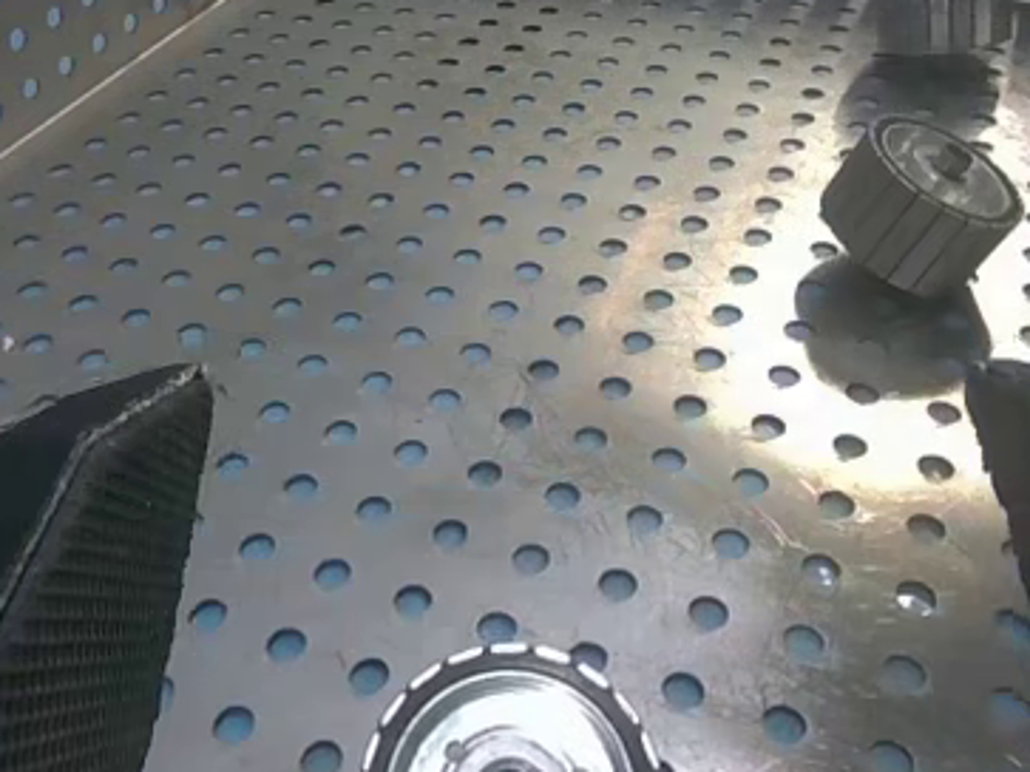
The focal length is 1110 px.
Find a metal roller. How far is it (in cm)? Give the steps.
Position in the image: (917, 205)
Edge pixels: (853, 154), (982, 260)
Span in the image = √((982 − 853)² + (260 − 154)²) = 167 px
Actual span ≈ 3.4 cm
Distance = focal length × actual span / span in the image = 1110 × 3.4 / 167 = 22.6 cm
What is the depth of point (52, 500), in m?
0.07
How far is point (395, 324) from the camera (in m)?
0.23
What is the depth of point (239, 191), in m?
0.27
